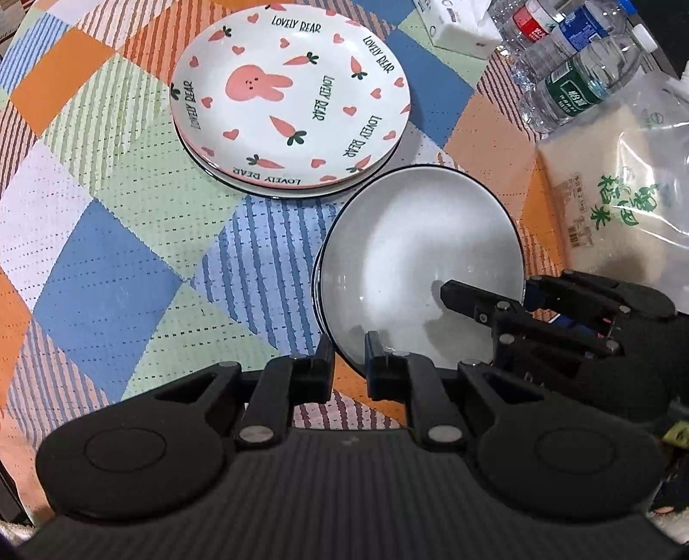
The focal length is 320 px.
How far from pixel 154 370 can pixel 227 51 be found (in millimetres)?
283

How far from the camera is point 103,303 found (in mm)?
208

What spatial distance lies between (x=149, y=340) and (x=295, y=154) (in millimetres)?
190

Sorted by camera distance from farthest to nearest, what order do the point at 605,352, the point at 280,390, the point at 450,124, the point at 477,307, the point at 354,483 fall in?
the point at 450,124, the point at 477,307, the point at 605,352, the point at 280,390, the point at 354,483

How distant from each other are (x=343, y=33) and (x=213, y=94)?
13.9cm

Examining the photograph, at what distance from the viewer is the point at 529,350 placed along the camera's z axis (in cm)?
12.0

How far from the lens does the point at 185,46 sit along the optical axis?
24.7 centimetres

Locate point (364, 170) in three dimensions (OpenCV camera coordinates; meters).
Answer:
(0.013, -0.070, 0.228)

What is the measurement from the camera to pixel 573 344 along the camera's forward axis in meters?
0.12

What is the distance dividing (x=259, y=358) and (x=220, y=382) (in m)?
0.17

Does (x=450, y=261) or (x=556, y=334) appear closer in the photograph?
(x=556, y=334)

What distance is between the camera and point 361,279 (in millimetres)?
169

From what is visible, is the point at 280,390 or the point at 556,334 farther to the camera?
the point at 556,334

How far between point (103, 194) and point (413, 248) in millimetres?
258

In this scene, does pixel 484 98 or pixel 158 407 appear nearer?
pixel 158 407

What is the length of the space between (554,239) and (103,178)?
493 millimetres

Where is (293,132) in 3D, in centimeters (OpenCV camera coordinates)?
(-4.4, -11.0, 24.4)

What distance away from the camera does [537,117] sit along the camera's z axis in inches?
13.22

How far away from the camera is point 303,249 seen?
0.854 ft

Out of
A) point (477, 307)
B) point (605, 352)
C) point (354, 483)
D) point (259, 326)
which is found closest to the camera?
point (354, 483)

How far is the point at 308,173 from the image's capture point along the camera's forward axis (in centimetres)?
22.9

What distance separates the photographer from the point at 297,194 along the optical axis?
227 millimetres

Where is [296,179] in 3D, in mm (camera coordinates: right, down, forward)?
(-36, -61, 219)
